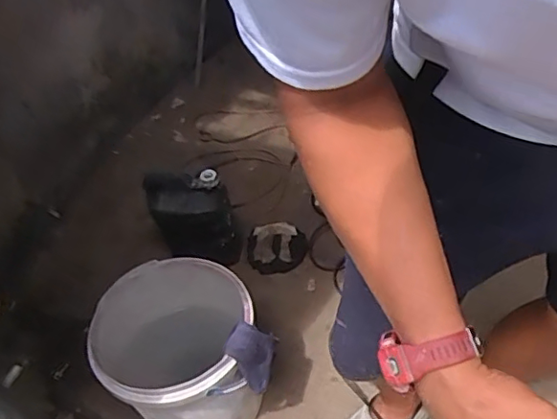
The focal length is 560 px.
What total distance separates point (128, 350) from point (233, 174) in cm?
78.5

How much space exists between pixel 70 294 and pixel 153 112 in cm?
69.8

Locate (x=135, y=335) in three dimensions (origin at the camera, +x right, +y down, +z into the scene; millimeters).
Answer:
(-277, 243, 1080)

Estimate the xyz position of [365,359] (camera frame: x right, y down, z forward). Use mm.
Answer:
(107, 184, 686)

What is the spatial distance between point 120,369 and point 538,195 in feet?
2.618

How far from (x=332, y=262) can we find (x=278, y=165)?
0.455 m

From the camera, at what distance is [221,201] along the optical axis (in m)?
1.327

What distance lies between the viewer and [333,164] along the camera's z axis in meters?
0.424

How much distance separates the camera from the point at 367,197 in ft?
1.384

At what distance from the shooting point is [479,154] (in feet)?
1.876

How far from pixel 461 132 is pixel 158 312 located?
29.58 inches

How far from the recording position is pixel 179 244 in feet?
4.371

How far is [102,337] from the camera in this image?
1021 millimetres

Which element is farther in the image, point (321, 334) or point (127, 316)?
point (321, 334)

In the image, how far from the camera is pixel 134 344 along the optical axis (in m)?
1.076

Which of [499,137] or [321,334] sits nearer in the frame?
[499,137]

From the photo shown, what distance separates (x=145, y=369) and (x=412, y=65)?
0.795m

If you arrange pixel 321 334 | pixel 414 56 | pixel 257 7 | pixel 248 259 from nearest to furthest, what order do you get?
1. pixel 257 7
2. pixel 414 56
3. pixel 321 334
4. pixel 248 259

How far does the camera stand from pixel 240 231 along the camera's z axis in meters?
1.638

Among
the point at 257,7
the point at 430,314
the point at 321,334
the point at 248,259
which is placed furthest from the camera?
the point at 248,259

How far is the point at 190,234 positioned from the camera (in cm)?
131.8

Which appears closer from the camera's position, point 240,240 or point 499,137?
point 499,137

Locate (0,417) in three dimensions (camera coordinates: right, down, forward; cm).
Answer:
(-32.6, 24.3, 64.5)
